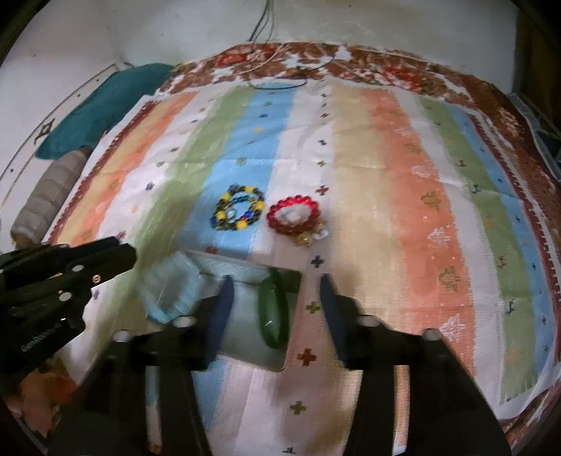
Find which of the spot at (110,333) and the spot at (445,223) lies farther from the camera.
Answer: The farther one is the spot at (445,223).
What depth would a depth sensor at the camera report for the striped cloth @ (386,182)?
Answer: It's about 0.320 m away.
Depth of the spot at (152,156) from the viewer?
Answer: Close to 0.431 m.
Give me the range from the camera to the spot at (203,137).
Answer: 0.440 m or so.
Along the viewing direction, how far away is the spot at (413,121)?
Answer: Somewhere near 0.426 m.
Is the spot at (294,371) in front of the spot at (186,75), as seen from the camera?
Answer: Yes.
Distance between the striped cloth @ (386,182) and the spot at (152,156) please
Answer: I'd say 0.501 m.
